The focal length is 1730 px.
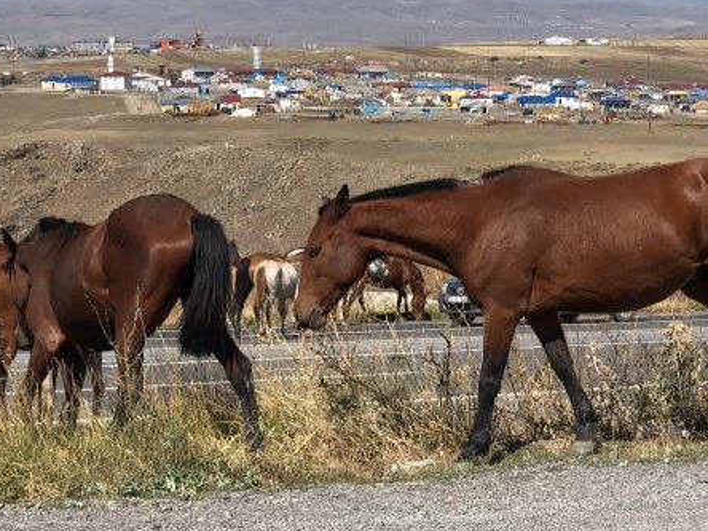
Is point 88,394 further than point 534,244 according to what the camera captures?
Yes

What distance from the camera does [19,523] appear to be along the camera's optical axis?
8.91 metres

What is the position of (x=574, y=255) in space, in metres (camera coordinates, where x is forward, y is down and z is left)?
(10.79, -0.06, -1.38)

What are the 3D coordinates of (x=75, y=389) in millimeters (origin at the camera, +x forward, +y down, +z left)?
(11777, 846, 1892)

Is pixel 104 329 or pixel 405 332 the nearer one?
pixel 104 329

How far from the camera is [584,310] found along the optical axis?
10.9 metres

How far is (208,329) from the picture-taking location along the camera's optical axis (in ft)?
37.4

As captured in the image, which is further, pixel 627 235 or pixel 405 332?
pixel 405 332

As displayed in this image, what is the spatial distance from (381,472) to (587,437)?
4.39 ft

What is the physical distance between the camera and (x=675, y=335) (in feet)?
40.7

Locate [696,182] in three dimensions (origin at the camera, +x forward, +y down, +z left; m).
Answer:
(10.95, -0.53, -2.17)

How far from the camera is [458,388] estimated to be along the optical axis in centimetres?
1216

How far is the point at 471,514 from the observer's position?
890 centimetres

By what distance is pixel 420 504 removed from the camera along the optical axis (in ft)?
29.9

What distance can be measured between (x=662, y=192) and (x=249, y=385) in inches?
116

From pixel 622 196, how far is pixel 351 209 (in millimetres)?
1728

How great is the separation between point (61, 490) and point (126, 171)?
2405 inches

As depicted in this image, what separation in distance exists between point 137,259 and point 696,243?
3.73 meters

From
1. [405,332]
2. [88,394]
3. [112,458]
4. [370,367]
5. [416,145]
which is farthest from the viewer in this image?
[416,145]

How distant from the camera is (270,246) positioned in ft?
183

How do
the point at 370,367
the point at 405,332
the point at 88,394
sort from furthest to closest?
the point at 405,332 > the point at 88,394 > the point at 370,367

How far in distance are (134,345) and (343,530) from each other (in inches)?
138

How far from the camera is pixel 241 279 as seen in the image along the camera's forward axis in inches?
648
